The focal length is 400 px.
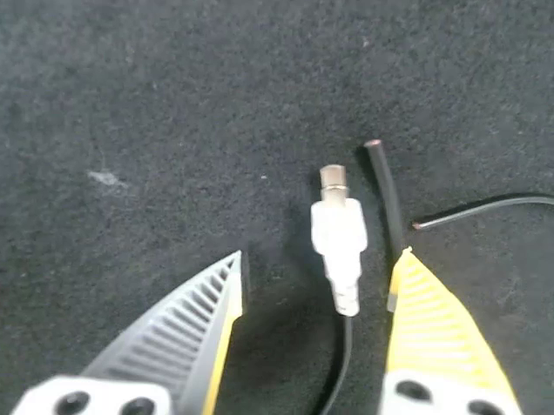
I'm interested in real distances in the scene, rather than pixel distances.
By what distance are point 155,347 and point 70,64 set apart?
7.4cm

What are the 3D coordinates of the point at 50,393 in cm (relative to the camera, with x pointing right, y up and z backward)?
(-4.1, -3.3, -7.1)

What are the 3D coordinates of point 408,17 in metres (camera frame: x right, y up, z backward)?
(0.041, 0.059, -0.123)

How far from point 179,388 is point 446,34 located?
128mm

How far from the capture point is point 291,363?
0.16 meters

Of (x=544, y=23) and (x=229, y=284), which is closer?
(x=229, y=284)

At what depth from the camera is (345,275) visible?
13.3 cm

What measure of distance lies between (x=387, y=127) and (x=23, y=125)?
10.8 centimetres

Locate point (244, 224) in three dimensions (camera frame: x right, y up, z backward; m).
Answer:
(-0.011, -0.006, -0.131)

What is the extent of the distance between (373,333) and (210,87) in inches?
4.54

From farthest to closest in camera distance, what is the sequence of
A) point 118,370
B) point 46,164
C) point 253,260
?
point 253,260 > point 46,164 > point 118,370

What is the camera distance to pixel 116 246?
0.396 feet

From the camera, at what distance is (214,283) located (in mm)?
114

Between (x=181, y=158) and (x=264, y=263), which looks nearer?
(x=181, y=158)

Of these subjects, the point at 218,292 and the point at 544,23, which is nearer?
the point at 218,292

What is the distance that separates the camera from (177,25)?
0.346ft

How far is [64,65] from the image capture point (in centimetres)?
10.1

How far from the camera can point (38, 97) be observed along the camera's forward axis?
0.333ft

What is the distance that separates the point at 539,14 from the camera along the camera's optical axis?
136 mm

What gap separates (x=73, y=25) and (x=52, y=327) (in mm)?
89

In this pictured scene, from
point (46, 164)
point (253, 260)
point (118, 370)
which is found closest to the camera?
point (118, 370)

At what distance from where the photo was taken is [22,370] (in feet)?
0.41

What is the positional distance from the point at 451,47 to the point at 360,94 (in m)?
0.04
